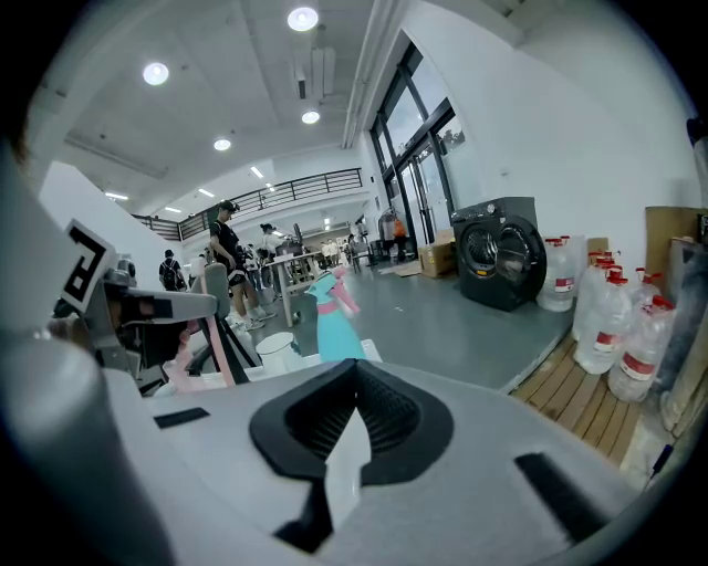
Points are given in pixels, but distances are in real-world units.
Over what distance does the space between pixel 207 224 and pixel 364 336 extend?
7135mm

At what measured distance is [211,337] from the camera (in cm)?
16.2

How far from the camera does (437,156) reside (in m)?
2.391

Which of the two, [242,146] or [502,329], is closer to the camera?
[502,329]

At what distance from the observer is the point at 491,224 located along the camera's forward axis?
3.284 ft

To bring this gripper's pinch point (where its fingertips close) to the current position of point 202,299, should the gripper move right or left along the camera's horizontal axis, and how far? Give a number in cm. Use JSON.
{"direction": "left", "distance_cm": 16.7}

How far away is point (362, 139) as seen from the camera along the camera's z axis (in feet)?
15.102

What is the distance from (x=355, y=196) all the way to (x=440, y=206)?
3.522 meters

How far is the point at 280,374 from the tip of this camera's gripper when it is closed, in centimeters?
22.9

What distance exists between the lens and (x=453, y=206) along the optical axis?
101.18 inches

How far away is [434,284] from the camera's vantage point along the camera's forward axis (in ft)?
6.782

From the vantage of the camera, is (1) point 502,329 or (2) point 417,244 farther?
(2) point 417,244

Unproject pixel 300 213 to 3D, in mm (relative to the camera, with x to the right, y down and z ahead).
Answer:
(-1979, -2241, 5525)

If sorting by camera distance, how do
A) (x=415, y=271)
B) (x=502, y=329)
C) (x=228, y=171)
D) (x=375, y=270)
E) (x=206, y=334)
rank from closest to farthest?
(x=206, y=334)
(x=502, y=329)
(x=415, y=271)
(x=375, y=270)
(x=228, y=171)

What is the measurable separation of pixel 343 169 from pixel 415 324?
239.71 inches

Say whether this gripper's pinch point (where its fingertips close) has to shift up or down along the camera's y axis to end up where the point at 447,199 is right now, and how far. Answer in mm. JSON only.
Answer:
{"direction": "up", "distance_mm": 1431}

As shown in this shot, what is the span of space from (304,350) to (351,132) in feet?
20.674

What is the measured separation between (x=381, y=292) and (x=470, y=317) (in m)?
1.307

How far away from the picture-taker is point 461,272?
1459 mm

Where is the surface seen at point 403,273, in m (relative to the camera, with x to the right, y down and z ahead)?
(0.867, -0.068, 3.027)

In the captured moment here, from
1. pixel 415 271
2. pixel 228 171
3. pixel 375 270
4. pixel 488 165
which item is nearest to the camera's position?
pixel 488 165

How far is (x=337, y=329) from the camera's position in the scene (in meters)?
0.265

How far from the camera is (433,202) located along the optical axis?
120.28 inches

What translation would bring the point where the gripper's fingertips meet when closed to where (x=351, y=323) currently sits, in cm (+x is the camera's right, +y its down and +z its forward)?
(-4.4, 40.2, 150.5)

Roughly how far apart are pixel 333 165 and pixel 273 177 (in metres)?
2.254

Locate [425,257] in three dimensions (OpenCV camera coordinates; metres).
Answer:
(1.050, -0.309, 2.428)

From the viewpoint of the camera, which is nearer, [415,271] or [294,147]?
[415,271]
